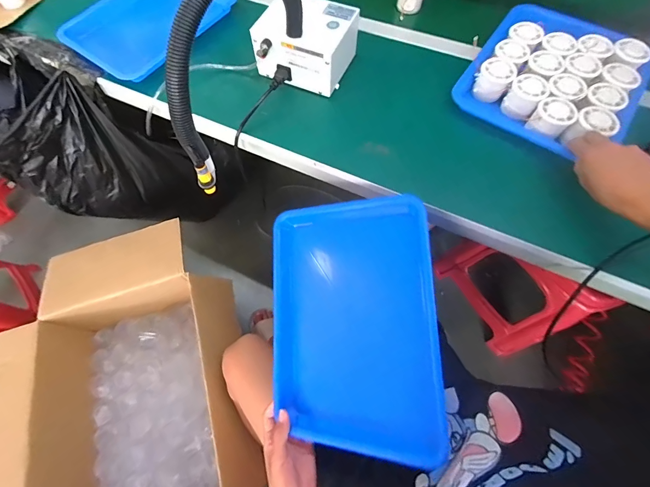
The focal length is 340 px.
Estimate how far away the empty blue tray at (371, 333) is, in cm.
55.1
